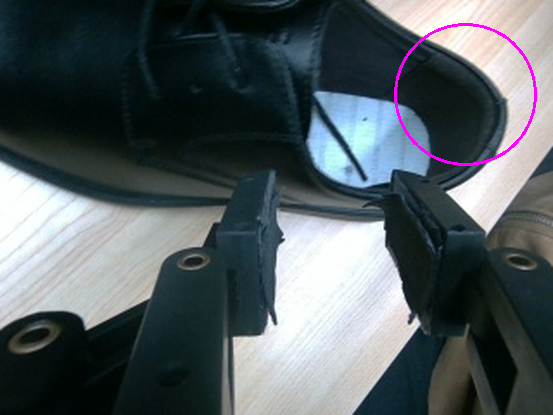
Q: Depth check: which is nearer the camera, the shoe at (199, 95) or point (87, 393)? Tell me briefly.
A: Point (87, 393) is in front.
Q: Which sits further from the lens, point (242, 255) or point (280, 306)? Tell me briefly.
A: Point (280, 306), by depth.
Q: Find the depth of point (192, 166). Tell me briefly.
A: 16.7 cm, roughly.
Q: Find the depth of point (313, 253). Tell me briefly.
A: Depth: 22.8 cm.
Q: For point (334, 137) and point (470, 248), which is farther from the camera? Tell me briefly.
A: Point (334, 137) is deeper.
